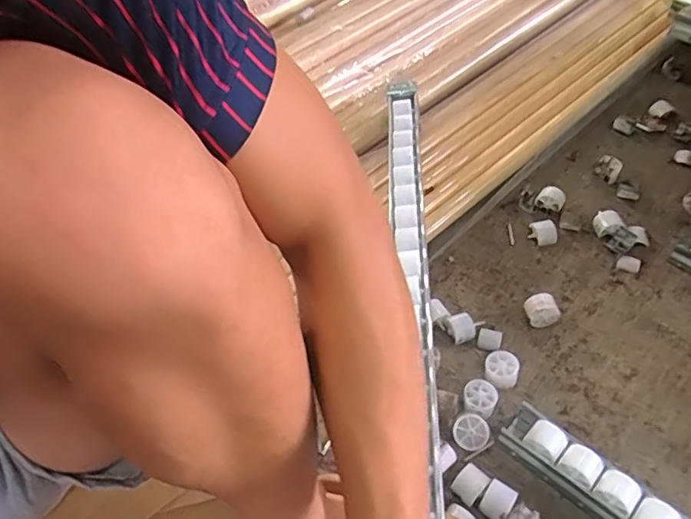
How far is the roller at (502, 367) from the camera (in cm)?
61.0
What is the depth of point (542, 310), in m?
0.63
